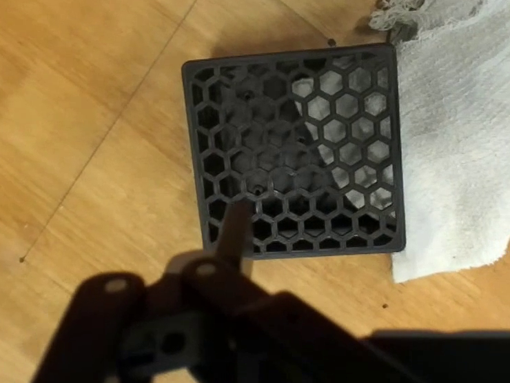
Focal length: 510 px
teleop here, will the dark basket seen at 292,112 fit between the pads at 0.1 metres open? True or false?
False.
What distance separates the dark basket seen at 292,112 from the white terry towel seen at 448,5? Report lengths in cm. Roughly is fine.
13 centimetres.
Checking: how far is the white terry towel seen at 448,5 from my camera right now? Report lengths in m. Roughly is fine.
0.34 metres.
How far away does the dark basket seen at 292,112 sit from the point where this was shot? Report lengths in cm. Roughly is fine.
33 centimetres.
